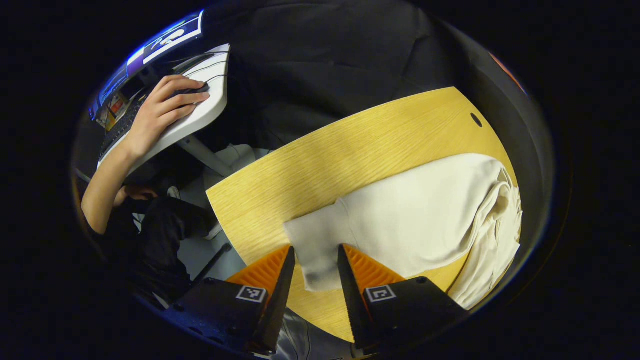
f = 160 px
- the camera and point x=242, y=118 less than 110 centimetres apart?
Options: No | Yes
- Yes
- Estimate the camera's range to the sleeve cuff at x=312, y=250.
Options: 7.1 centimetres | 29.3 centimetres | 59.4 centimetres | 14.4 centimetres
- 14.4 centimetres
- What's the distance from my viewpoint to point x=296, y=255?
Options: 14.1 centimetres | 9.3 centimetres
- 14.1 centimetres
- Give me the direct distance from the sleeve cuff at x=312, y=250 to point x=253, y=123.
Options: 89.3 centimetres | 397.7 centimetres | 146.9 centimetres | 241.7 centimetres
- 89.3 centimetres
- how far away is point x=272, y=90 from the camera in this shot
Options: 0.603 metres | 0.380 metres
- 0.603 metres
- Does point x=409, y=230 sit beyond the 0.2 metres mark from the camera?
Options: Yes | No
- No
